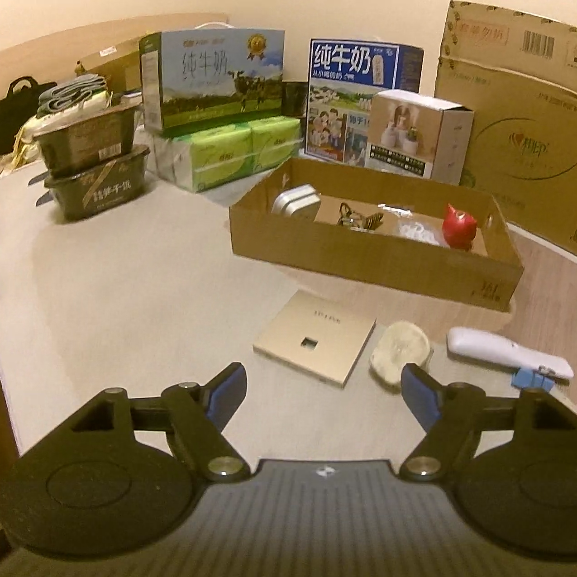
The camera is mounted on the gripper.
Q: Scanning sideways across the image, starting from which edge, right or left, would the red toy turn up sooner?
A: right
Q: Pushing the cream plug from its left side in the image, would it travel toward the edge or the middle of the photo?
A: the edge
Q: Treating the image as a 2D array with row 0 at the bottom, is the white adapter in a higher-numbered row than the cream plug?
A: yes
